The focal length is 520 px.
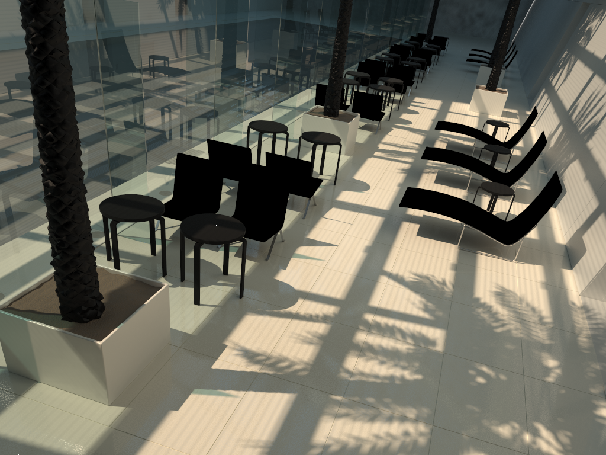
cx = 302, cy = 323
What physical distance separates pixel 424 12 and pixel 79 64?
28723 millimetres

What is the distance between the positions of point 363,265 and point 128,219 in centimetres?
302

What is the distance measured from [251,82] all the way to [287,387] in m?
6.95

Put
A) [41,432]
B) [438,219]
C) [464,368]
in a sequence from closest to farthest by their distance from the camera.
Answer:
[41,432] < [464,368] < [438,219]

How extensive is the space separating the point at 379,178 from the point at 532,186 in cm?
336

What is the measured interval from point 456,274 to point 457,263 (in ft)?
1.10

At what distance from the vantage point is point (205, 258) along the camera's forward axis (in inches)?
255

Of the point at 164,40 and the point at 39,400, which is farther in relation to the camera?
the point at 164,40

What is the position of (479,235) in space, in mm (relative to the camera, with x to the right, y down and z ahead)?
(2786, -1388, 8136)

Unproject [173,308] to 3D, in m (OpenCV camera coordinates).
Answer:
(-1.39, -0.16, 5.50)

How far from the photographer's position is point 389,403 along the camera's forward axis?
469 cm

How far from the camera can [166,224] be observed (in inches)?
280

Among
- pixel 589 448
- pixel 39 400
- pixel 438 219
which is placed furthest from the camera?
pixel 438 219

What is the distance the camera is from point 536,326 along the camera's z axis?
6.10 m

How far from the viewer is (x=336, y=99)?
10608 mm

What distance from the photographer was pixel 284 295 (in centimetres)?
598

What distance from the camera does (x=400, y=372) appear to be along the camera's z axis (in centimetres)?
507

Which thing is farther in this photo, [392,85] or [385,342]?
[392,85]

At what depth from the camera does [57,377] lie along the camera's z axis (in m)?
4.26

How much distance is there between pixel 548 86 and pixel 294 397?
1625cm

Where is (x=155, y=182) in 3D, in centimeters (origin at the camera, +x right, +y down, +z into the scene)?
(-207, -198, 725)

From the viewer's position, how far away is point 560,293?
6858 millimetres

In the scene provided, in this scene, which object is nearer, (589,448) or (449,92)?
(589,448)
